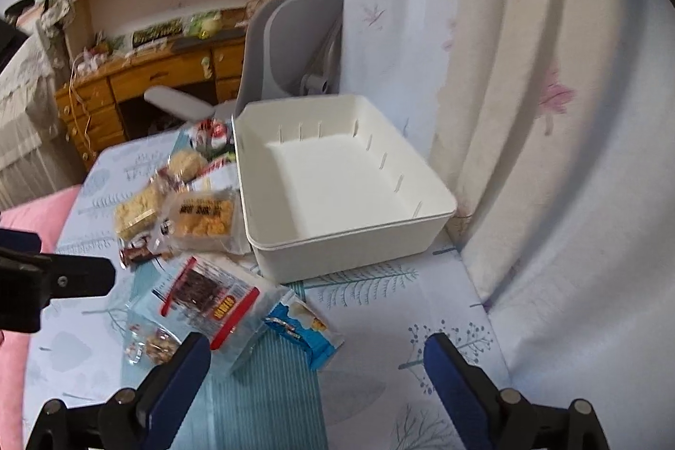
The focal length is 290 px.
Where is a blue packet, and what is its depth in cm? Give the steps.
Pixel: (302, 324)
Edge pixels: (276, 304), (329, 357)
Size in the image = sqrt((329 - 276)^2 + (357 - 304)^2) = 75 px
Real size: about 7.7 cm
Distance = focal length * real size / size in the image = 290 * 7.7 / 75 = 29.8 cm
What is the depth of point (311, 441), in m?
0.237
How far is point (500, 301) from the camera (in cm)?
30.3
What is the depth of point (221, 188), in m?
0.368
